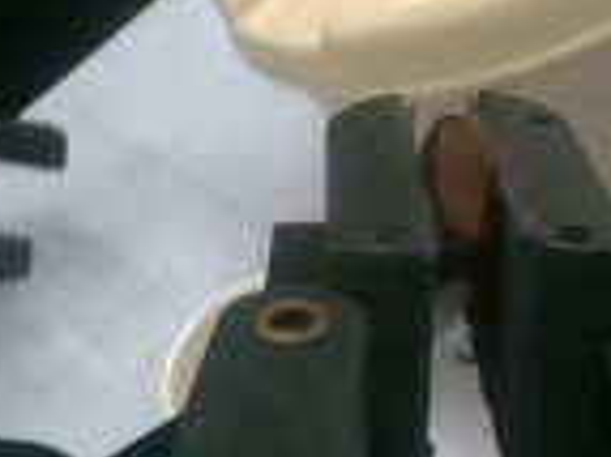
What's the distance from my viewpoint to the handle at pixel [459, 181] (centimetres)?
Around 9.6 centimetres.
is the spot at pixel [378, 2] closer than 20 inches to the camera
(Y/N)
Y
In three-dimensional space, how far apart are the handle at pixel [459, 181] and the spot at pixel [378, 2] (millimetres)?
They're about 155 millimetres apart.
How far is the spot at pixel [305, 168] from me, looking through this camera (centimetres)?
Close to 46.4 centimetres.
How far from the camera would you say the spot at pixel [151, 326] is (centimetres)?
Approximately 44.1 centimetres.
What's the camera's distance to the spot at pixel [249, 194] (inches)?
The depth is 18.5 inches.
